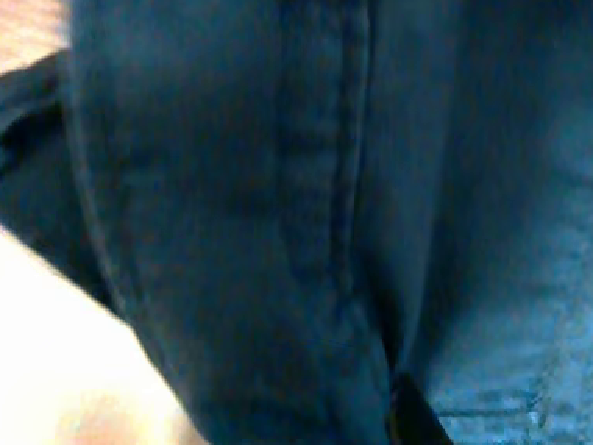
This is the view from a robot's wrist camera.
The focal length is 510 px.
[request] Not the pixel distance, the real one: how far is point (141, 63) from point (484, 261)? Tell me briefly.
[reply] Straight line: 8.5cm.
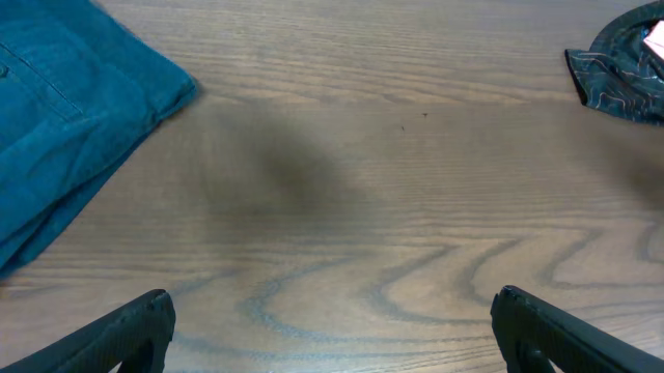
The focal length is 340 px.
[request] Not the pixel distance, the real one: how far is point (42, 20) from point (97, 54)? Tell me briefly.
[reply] Straight line: 6.4cm.
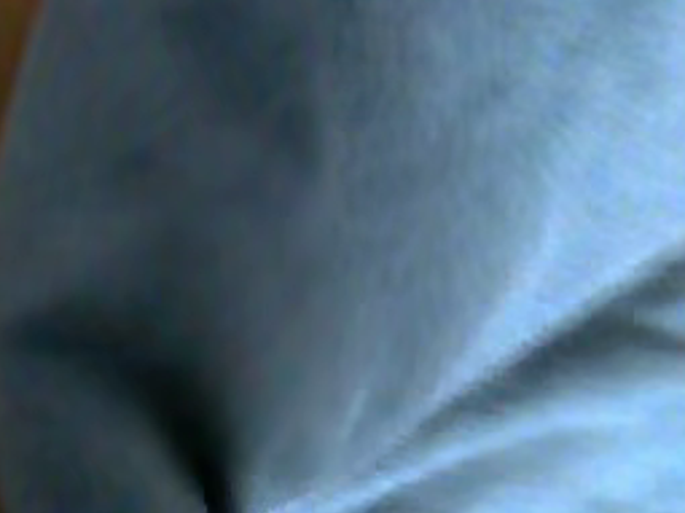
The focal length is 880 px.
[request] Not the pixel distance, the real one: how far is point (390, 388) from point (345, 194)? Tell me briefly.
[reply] Straight line: 4.2cm.
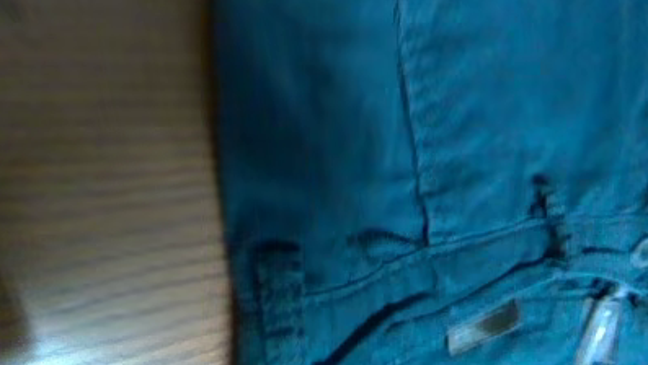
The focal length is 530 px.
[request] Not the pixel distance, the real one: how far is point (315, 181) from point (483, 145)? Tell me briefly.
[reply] Straight line: 7.6cm.
